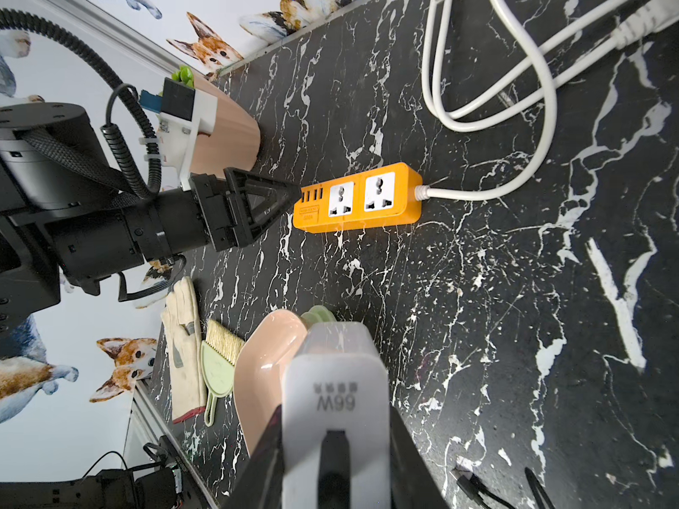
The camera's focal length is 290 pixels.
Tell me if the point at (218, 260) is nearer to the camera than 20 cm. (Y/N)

N

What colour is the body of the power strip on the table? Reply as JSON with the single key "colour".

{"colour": "orange"}

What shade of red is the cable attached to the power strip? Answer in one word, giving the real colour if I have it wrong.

White

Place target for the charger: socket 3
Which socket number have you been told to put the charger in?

The charger should go in socket 3.

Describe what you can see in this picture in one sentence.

A charger is held in front of the camera above a dark marble-patterned table with a power strip on it, while another black robot arm reaches in from the left.

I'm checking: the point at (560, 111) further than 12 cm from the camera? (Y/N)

Y

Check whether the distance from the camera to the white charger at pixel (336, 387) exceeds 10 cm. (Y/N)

N

